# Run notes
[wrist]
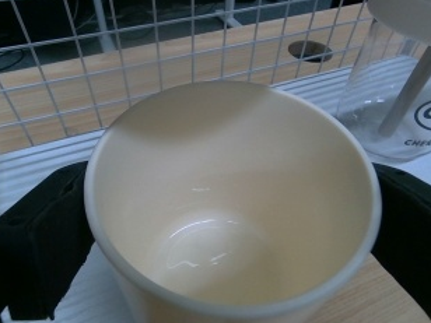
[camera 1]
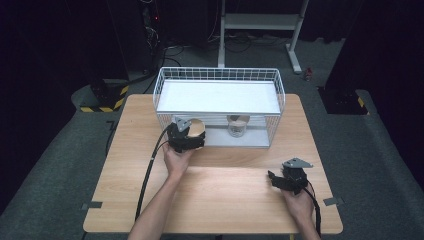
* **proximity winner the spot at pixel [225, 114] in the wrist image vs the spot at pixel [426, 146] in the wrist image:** the spot at pixel [225, 114] in the wrist image
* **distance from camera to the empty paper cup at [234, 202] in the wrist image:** 138 millimetres
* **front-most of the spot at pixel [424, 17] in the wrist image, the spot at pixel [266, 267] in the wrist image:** the spot at pixel [266, 267] in the wrist image
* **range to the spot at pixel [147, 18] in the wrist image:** 1705 millimetres
